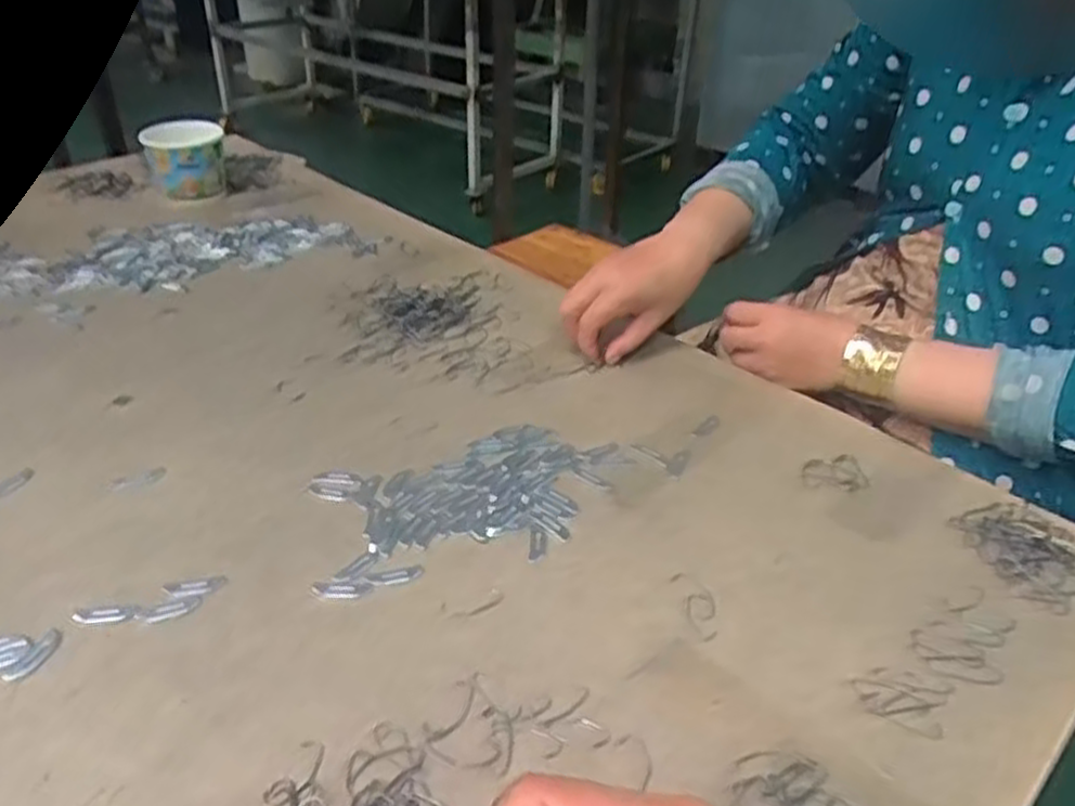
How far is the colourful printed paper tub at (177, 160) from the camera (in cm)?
100.7
